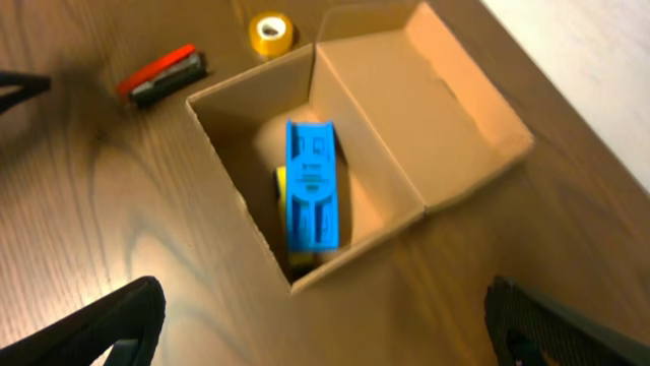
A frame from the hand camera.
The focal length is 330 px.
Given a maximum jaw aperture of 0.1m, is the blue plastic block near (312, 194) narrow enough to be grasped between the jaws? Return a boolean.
true

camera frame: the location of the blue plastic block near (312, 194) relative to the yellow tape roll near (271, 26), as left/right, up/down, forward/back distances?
right by 0.055m, down by 0.214m, back by 0.088m

